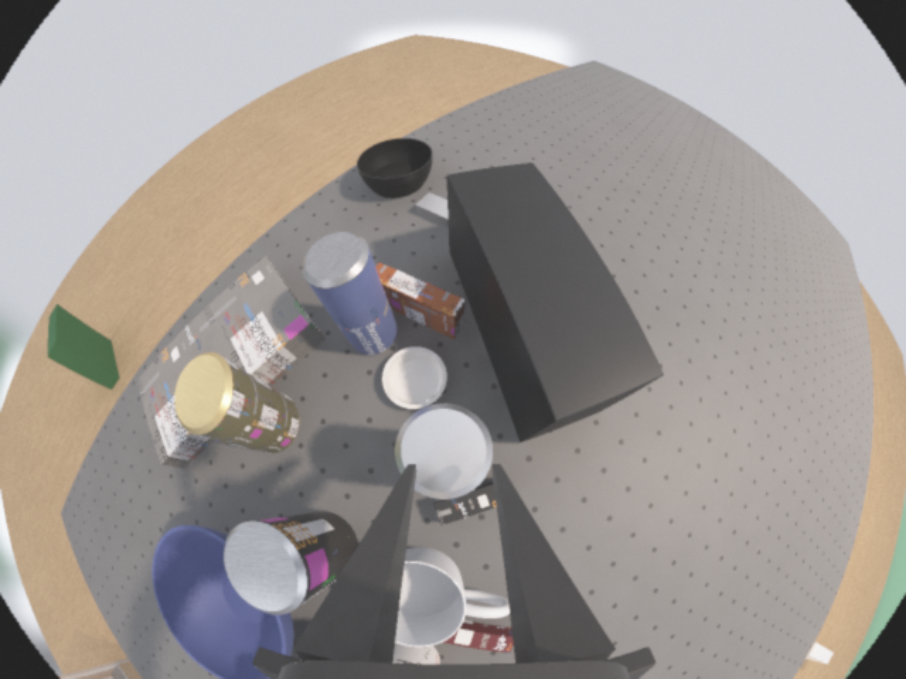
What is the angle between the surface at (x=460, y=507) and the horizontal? around 0°
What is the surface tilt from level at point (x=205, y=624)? around 48°
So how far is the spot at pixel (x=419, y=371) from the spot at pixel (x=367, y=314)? around 89 millimeters
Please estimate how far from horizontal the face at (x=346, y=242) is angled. around 1°
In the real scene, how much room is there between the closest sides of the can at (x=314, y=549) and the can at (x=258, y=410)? around 70 millimeters
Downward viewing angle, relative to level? around 66°
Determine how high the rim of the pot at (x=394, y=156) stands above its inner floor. around 40 millimeters
